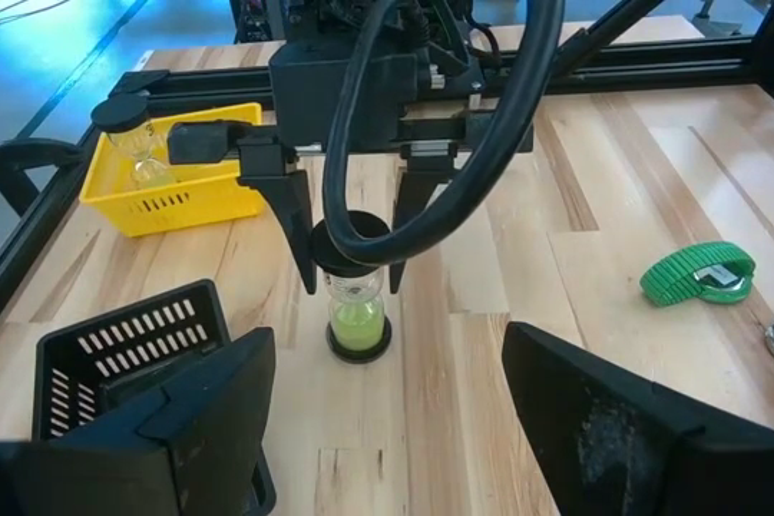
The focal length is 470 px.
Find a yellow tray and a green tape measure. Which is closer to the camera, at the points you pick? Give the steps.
Yellow tray: pixel (204, 199), depth ≈ 39.8 cm
Green tape measure: pixel (708, 271), depth ≈ 33.1 cm
Compare the depths: 33.1 < 39.8
Closer to the camera: green tape measure
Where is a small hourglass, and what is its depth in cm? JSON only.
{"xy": [357, 324], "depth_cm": 29.3}
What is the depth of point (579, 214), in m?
0.39
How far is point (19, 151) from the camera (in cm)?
46.2
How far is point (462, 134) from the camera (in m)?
0.23
